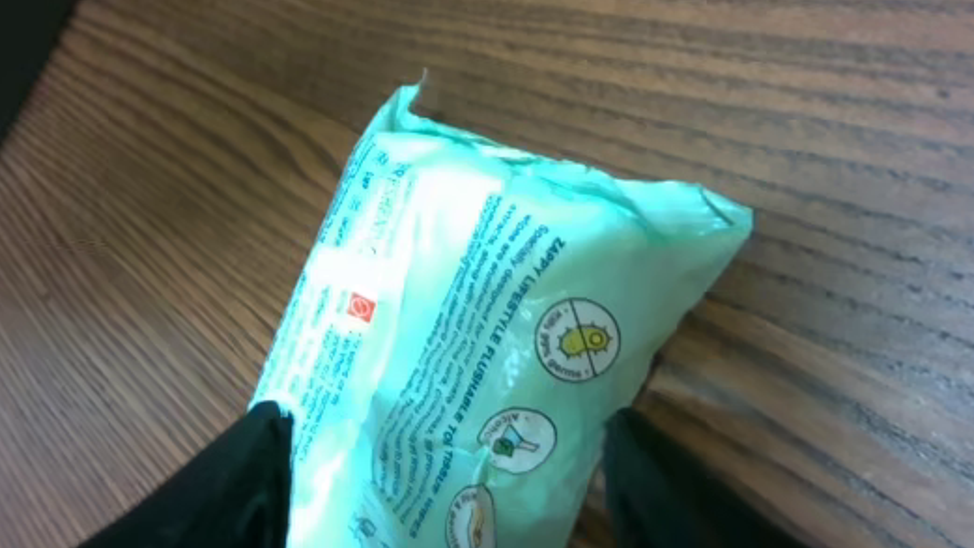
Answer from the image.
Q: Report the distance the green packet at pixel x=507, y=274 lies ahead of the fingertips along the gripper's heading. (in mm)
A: 14 millimetres
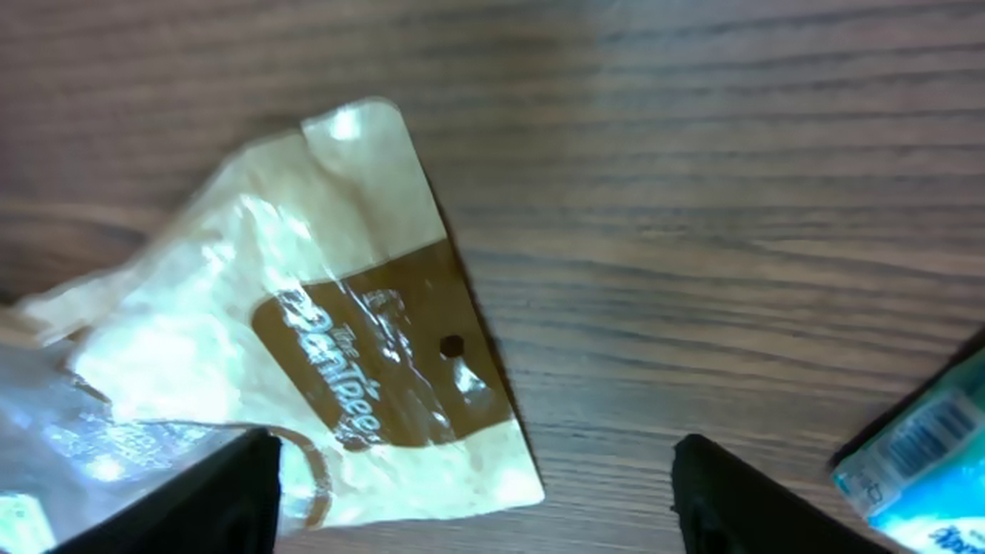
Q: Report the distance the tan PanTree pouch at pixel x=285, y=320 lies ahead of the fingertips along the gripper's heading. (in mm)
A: 59 millimetres
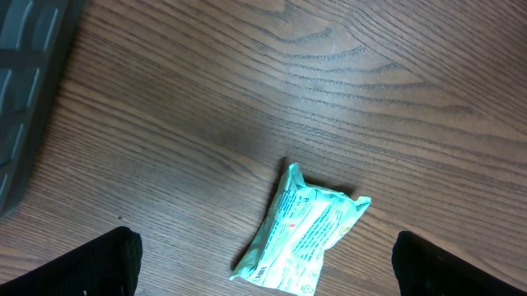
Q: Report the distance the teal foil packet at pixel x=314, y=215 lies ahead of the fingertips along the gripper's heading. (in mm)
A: 98 millimetres
